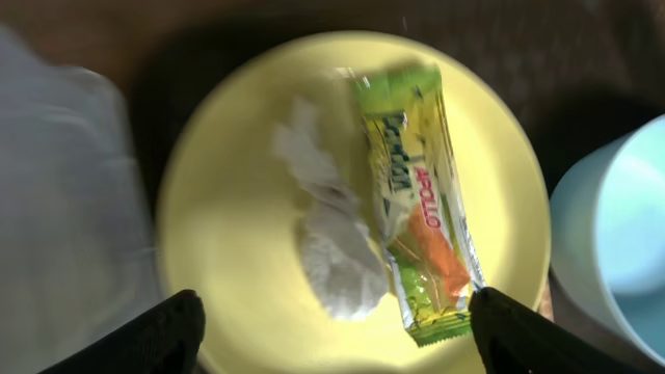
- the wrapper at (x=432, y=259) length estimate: 5.4 in
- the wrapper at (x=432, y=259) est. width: 1.7 in
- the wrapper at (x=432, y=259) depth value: 6.7 in
